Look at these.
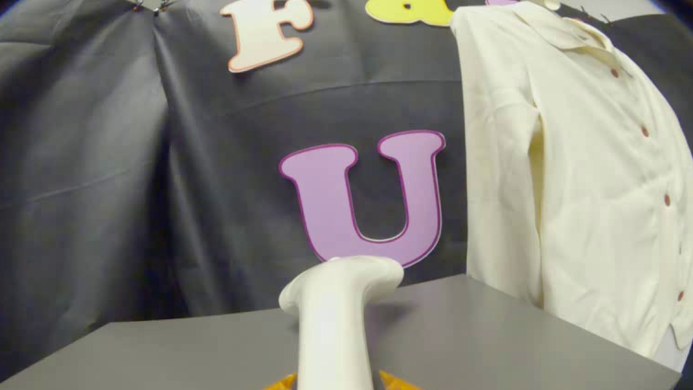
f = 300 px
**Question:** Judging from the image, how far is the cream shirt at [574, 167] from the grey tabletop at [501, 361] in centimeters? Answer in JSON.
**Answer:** {"result_cm": 19.6}

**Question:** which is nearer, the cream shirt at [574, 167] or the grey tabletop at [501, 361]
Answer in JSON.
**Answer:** {"result": "grey tabletop"}

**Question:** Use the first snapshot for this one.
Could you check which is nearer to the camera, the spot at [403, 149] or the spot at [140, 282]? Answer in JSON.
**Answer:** {"result": "spot at [140, 282]"}

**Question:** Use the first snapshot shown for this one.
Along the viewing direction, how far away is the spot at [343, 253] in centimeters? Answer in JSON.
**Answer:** {"result_cm": 58.0}

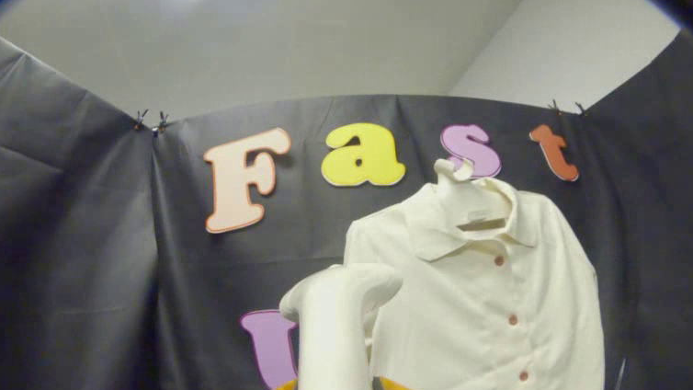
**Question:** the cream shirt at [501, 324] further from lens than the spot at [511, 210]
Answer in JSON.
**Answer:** {"result": false}

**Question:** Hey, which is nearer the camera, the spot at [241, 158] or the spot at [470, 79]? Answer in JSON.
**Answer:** {"result": "spot at [241, 158]"}

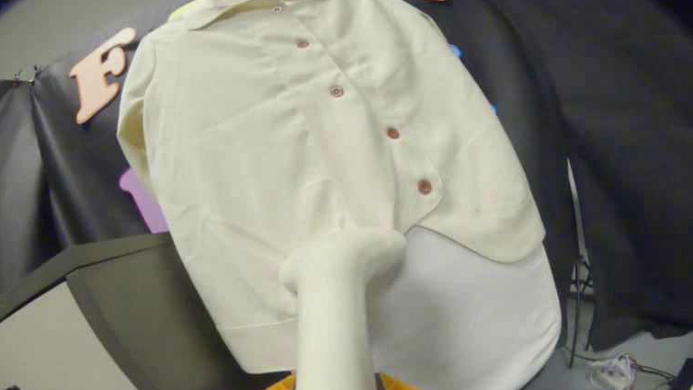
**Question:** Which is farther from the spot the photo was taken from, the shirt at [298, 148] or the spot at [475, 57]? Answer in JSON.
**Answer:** {"result": "spot at [475, 57]"}

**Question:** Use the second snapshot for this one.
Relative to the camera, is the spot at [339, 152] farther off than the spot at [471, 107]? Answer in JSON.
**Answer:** {"result": false}

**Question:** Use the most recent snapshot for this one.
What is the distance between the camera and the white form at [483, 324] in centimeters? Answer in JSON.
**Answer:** {"result_cm": 28.5}

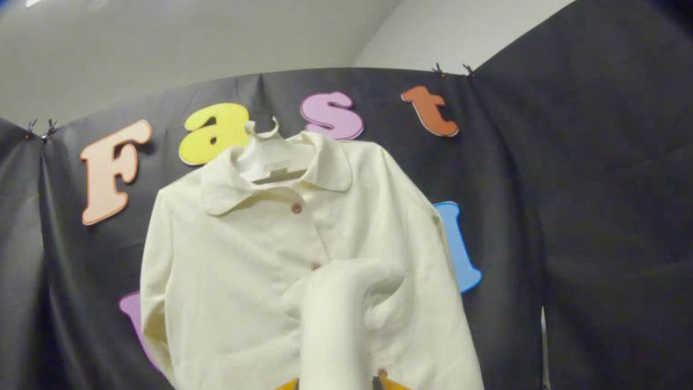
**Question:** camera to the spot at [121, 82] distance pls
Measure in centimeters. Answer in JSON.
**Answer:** {"result_cm": 168.7}

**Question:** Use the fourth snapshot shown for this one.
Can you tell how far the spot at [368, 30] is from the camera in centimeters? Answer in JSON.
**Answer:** {"result_cm": 239.2}

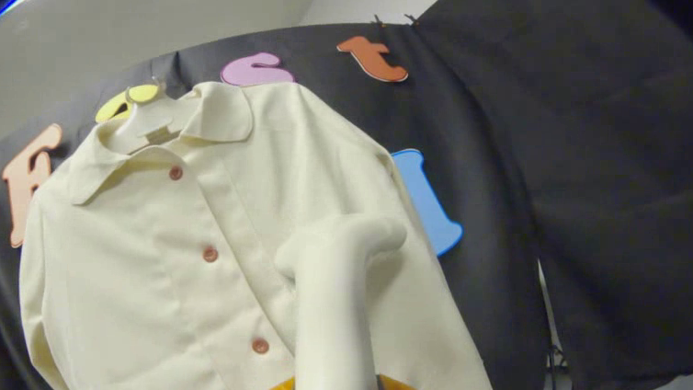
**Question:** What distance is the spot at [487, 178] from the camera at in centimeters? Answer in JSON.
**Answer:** {"result_cm": 74.4}

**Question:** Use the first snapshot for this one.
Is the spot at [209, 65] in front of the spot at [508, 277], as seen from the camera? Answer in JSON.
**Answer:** {"result": false}

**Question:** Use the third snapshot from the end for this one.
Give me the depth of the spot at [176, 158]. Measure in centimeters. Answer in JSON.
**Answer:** {"result_cm": 28.3}

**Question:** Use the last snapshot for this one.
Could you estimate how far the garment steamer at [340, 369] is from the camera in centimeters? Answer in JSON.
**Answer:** {"result_cm": 9.6}

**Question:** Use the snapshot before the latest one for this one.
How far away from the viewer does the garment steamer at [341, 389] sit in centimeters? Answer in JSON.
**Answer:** {"result_cm": 8.8}

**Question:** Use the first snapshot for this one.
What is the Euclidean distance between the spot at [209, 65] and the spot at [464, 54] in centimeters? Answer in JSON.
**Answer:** {"result_cm": 55.5}

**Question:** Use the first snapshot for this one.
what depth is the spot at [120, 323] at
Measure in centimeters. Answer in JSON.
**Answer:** {"result_cm": 30.1}

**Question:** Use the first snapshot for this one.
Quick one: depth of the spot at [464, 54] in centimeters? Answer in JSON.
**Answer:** {"result_cm": 28.1}

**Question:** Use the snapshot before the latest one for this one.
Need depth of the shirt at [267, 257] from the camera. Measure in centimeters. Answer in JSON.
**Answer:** {"result_cm": 36.6}

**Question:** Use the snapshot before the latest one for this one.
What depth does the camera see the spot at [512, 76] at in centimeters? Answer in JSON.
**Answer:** {"result_cm": 103.1}

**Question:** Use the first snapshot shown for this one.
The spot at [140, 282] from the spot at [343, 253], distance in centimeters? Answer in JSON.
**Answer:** {"result_cm": 38.2}

